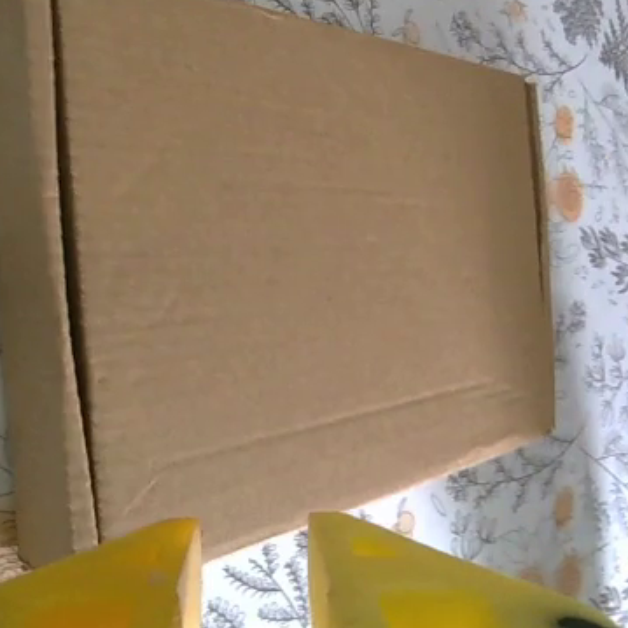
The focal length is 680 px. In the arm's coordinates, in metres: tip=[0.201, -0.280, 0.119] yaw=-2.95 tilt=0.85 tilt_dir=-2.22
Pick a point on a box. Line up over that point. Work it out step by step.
Box: pixel (270, 247)
Going straight down, the gripper lands at: (51, 481)
Error right in the image ≈ 0.055 m
Error up in the image ≈ 0.053 m
Image right, in the arm's axes = (cos(yaw), sin(yaw)) = (cos(-2.95), sin(-2.95)) = (-0.982, -0.190)
Image up, in the arm's axes = (-sin(yaw), cos(yaw)) = (0.190, -0.982)
Move = error right × image right + error up × image up = 0.055 × (-0.982, -0.190) + 0.053 × (0.190, -0.982) = (-0.044, -0.062) m
Target = tip + move = (0.201, -0.280) + (-0.044, -0.062) = (0.157, -0.342) m
Length of the move = √((-0.044)² + (-0.062)²) = 0.076 m
Lined up before the move (within 0.02 m)? 0.076 ≥ 0.02, so no
